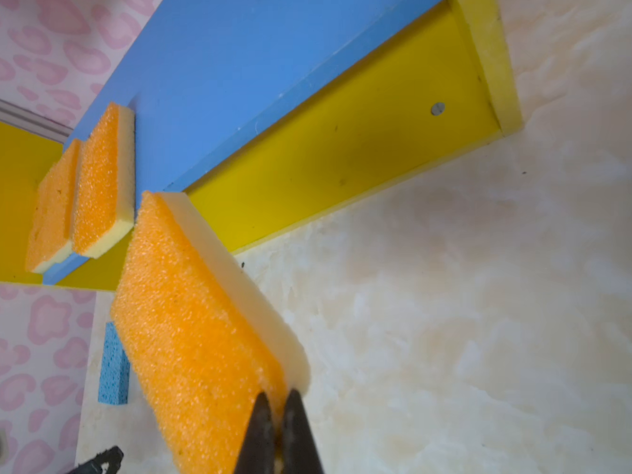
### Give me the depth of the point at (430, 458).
The point at (430, 458) sits about 8.9 inches away.

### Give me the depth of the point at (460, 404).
The point at (460, 404) sits about 8.8 inches away.

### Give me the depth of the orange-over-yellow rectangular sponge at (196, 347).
The orange-over-yellow rectangular sponge at (196, 347) sits about 4.2 inches away.

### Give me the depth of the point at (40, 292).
The point at (40, 292) sits about 23.2 inches away.

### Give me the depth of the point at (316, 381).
The point at (316, 381) sits about 11.2 inches away.

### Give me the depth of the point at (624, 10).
The point at (624, 10) sits about 8.4 inches away.

